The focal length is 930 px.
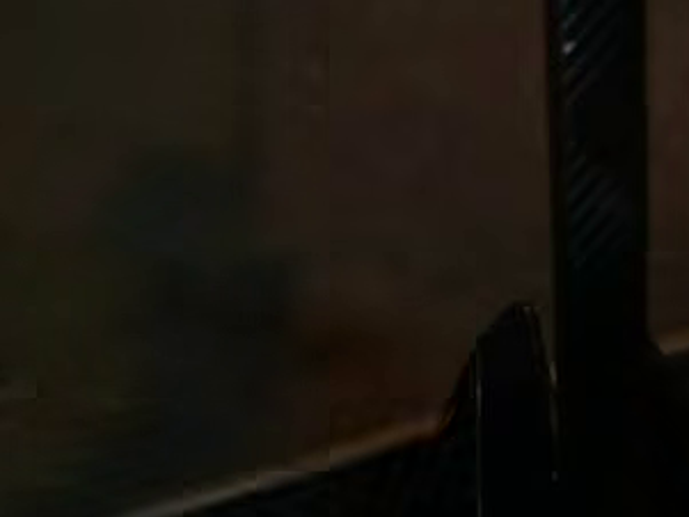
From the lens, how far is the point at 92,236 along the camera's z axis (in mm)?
450

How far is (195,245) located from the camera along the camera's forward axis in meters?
0.473

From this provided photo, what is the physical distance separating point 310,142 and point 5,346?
21.6 centimetres

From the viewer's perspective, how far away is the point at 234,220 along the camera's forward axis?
0.460 meters

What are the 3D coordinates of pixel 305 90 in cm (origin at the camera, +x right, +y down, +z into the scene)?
(-1.6, -7.1, 39.0)

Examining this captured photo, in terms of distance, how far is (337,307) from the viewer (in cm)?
55.8

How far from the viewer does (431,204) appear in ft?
1.590

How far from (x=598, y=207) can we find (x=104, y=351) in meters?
0.504

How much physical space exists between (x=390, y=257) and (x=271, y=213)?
8.8 centimetres

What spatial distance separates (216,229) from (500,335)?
377 millimetres

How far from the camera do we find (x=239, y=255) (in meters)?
0.487

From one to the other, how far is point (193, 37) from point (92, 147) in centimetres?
7.3

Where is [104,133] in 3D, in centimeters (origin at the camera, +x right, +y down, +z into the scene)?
(-9.7, -5.2, 39.1)

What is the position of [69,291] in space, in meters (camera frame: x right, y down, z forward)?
(-0.135, 0.015, 0.487)

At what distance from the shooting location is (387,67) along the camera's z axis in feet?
1.272

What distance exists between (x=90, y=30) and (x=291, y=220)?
0.511ft

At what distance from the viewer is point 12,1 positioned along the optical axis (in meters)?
0.326

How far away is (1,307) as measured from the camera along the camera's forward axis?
490mm
